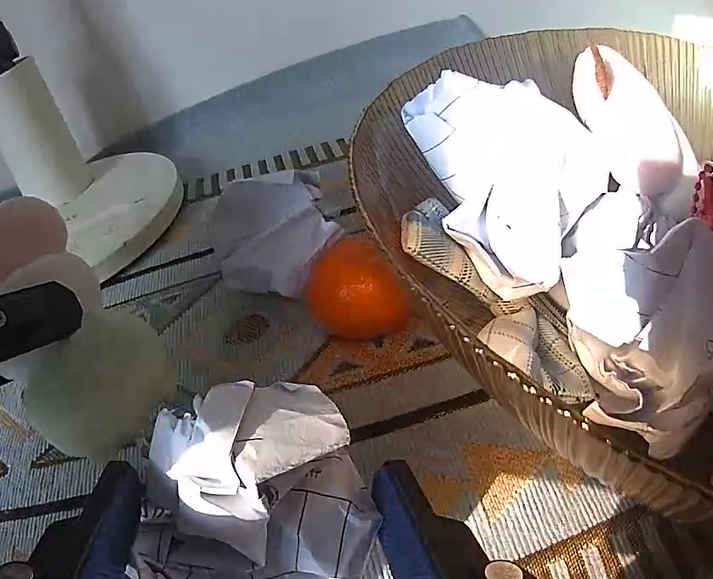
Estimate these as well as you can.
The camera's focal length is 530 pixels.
Input: What's the camera depth reading for the spot at pixel column 327, row 177? Measure in cm.
Output: Approx. 30.3 cm
Input: What distance separates the spot at pixel column 108, row 184 from the camera? Measure in cm.
Output: Approx. 31.3 cm
Input: What is the distance between the spot at pixel column 108, row 184 and the spot at pixel column 579, row 474, measured point to point? Measure in cm.
Output: Approx. 31.2 cm
Input: What's the camera depth reading for the spot at pixel column 579, row 474? Measure in cm.
Output: Approx. 14.8 cm
Input: Nearer to camera: the spot at pixel column 291, row 260, or the spot at pixel column 315, row 429?
Output: The spot at pixel column 315, row 429
Input: how far apart the spot at pixel column 345, row 375 and the spot at pixel column 327, row 177
Measure in cm.
Output: Approx. 14.9 cm
Input: How far does the camera sit from the spot at pixel column 643, row 511? Measure in cm.
Output: Approx. 13.4 cm
